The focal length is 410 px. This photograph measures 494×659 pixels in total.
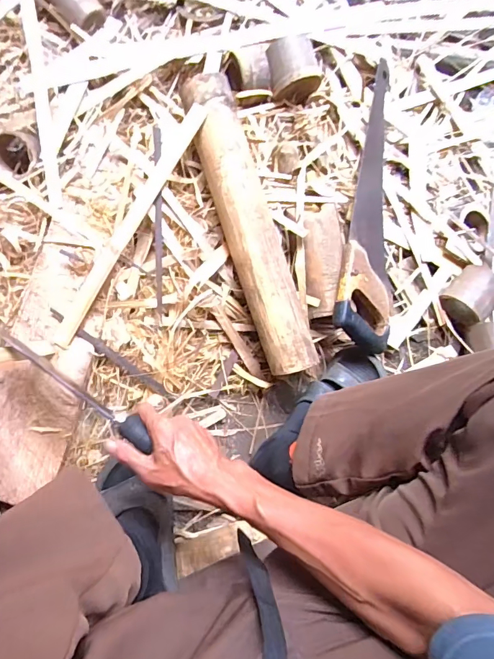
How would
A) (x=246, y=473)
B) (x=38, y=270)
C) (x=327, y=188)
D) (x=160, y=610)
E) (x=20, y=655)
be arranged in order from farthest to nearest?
(x=327, y=188)
(x=38, y=270)
(x=246, y=473)
(x=160, y=610)
(x=20, y=655)

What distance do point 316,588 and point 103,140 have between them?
653mm

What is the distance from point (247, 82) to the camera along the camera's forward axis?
26.06 inches

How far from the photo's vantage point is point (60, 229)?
609mm

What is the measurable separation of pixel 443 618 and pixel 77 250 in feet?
1.900

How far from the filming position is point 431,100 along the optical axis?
2.408ft

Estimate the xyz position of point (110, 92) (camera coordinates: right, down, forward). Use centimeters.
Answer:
(-21.7, -37.6, 65.0)

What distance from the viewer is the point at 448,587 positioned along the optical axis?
30.4 centimetres

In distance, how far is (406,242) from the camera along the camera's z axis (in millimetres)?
695

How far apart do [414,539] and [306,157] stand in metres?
0.546

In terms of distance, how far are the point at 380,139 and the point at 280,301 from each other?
1.192 ft

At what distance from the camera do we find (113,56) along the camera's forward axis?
2.179ft

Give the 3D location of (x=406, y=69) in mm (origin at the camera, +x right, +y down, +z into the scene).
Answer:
(283, -462, 729)

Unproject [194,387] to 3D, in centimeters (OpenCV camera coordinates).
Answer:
(-8.0, 8.9, 62.9)

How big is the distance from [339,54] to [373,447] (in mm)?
672

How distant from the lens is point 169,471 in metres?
0.421

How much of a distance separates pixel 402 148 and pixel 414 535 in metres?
0.621

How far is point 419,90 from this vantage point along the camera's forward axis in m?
0.735

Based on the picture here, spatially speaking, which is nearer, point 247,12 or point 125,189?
point 125,189

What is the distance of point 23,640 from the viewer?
20.4cm

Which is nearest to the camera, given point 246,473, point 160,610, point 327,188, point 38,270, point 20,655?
point 20,655

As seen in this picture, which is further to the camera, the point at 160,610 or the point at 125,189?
the point at 125,189

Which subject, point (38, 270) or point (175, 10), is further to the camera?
point (175, 10)
